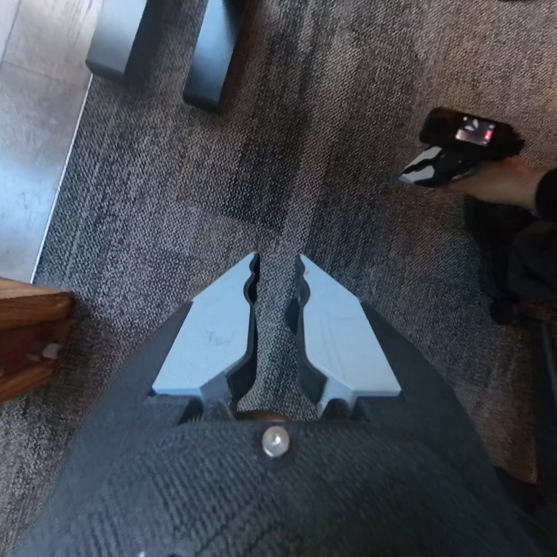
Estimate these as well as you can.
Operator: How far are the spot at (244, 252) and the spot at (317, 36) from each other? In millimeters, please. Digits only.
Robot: 520
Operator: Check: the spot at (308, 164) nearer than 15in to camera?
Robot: No.
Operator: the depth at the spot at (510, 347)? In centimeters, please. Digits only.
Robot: 58
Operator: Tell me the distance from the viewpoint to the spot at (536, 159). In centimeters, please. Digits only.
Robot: 58
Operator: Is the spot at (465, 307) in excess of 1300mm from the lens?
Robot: No.
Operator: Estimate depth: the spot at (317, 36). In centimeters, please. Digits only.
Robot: 53
